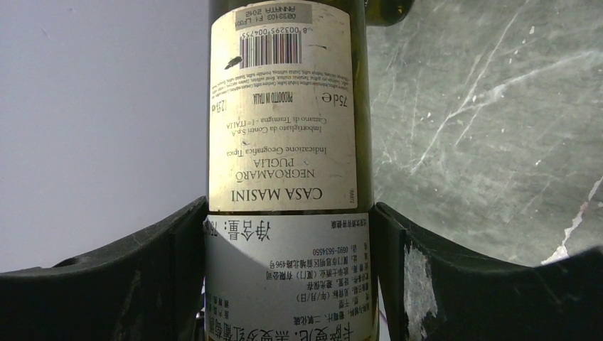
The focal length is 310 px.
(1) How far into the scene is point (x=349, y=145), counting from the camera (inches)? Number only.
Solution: 4.4
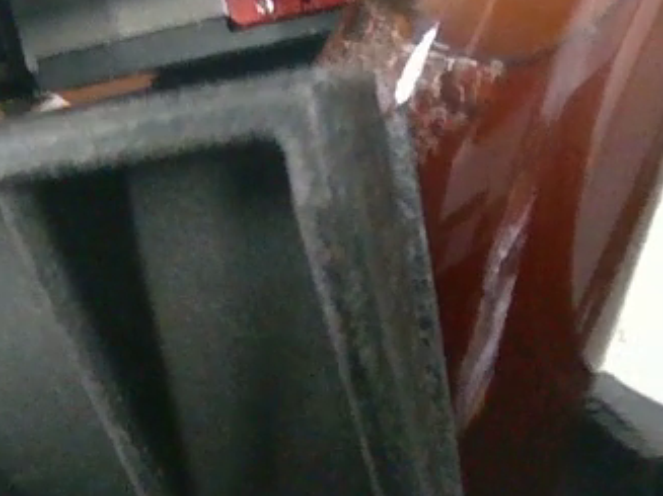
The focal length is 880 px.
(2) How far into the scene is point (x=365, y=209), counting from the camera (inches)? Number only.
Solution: 2.4
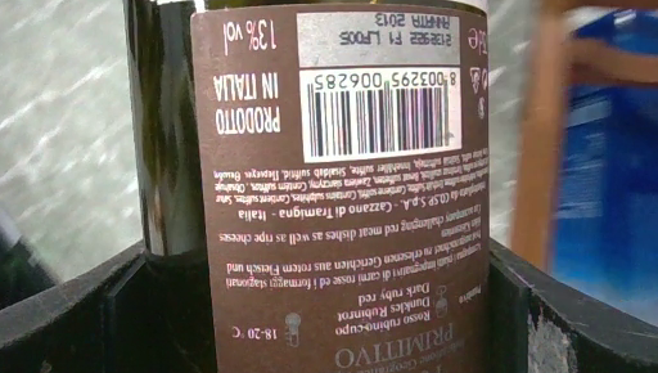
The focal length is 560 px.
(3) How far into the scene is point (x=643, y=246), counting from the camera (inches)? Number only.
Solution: 13.6
